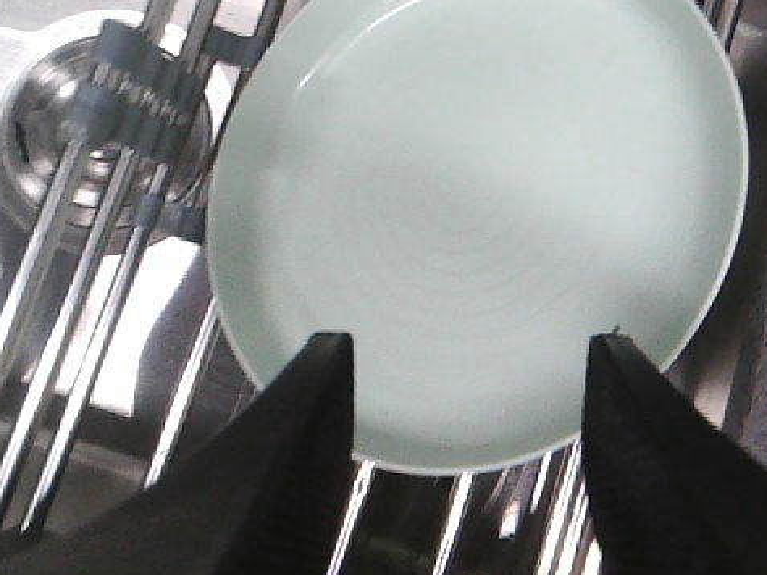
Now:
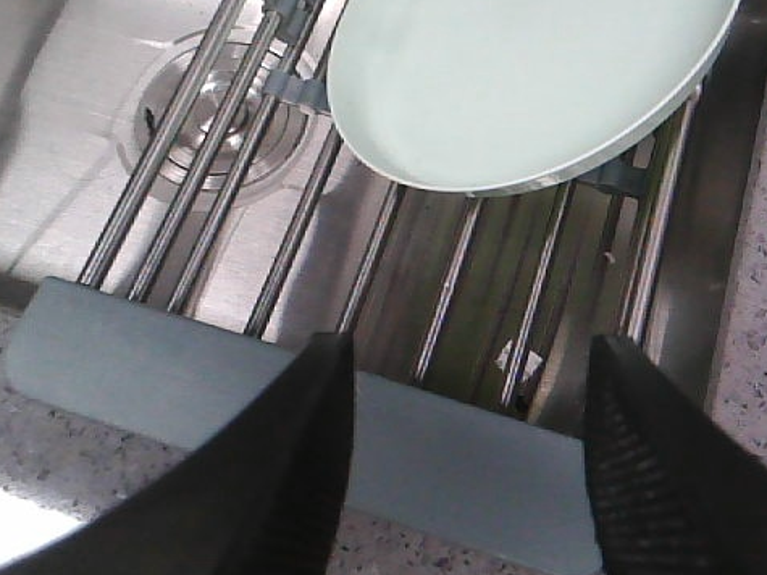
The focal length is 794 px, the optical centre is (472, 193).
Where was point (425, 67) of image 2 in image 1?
[328, 215]
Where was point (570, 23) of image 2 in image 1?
[505, 198]
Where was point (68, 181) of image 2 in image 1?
out of view
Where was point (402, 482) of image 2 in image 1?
out of view
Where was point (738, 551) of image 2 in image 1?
on the gripper
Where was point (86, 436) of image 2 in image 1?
out of view
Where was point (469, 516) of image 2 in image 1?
out of view
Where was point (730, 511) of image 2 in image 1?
on the gripper
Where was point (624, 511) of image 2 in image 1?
on the gripper
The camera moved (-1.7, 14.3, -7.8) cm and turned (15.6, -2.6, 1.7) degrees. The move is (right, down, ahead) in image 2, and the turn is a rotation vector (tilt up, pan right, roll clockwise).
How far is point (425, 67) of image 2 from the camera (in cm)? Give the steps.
Same point in image 1: (328, 215)
Lens distortion: small
Without the rotation = (328, 215) rotated by (-15.6, 2.6, -1.7) degrees = (363, 442)
Parallax in y = 442 - 67 = 375 px
Pixels from centre = 442 - 193 = 249 px
Depth = (focal length * move down - pixels from centre * move ahead) / parallax = (794 * 14.3 - 249 * (-7.8)) / 375 = (11354.2 - (-1942.2)) / 375 = 13296.4 / 375 = 35.5 cm
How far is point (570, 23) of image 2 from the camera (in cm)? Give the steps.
Same point in image 1: (505, 198)
Lens distortion: small
Without the rotation = (505, 198) rotated by (-15.6, 2.6, -1.7) degrees = (547, 419)
Parallax in y = 419 - 23 = 396 px
Pixels from centre = 419 - 193 = 226 px
Depth = (focal length * move down - pixels from centre * move ahead) / parallax = (794 * 14.3 - 226 * (-7.8)) / 396 = (11354.2 - (-1762.8)) / 396 = 13117 / 396 = 33.1 cm
